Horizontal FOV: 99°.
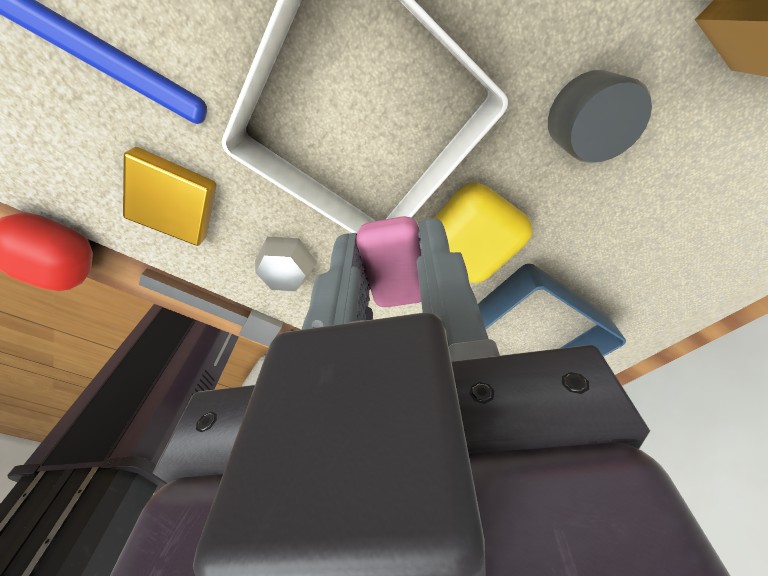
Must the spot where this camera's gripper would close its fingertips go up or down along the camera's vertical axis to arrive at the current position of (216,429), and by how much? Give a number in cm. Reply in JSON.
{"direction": "down", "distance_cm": 4.8}

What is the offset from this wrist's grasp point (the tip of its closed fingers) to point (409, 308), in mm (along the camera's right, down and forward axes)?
(23, 39, 188)

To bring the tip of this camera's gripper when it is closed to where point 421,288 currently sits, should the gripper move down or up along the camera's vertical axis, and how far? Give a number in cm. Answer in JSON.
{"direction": "down", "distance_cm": 1.8}

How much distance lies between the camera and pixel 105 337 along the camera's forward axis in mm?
1695

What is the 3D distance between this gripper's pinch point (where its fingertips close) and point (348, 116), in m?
0.127

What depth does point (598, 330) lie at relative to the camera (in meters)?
0.351

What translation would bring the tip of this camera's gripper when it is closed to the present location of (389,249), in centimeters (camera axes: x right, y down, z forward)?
(-0.2, 0.1, -1.6)

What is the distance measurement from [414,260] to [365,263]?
2.2 cm

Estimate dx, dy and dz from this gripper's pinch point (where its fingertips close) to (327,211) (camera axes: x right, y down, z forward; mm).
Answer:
(-45, -39, 84)

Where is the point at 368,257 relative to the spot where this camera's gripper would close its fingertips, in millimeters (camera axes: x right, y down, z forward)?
(-11, 4, -13)

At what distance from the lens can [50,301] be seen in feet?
5.044

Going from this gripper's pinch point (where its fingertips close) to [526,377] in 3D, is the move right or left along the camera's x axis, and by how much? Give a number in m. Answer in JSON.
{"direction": "right", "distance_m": 0.025}

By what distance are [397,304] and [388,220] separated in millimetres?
42

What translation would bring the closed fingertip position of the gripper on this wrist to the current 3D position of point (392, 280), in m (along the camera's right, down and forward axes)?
(0.000, 0.014, -0.005)

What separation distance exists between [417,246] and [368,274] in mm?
26

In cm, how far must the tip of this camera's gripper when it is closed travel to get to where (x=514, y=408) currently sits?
10.5

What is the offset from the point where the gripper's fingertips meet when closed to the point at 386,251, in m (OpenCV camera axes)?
(-0.003, 0.002, -0.016)

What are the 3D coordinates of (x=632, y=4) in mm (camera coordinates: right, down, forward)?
(142, -162, 188)

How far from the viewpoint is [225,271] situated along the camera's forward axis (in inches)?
12.52

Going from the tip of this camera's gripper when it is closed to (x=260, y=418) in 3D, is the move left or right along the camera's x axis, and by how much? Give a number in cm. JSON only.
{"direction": "left", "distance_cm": 2.2}
